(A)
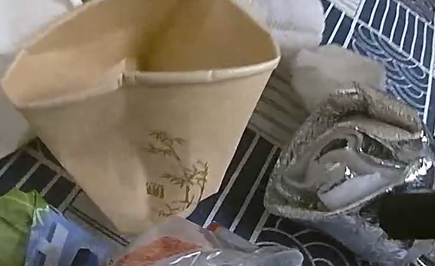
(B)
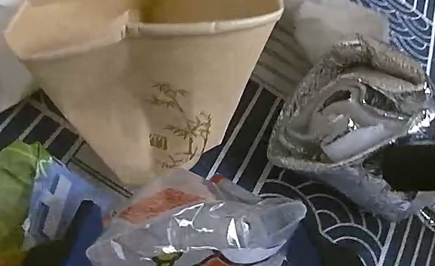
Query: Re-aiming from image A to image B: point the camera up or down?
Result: down
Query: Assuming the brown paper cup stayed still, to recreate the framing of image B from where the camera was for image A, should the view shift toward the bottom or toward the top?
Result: toward the bottom
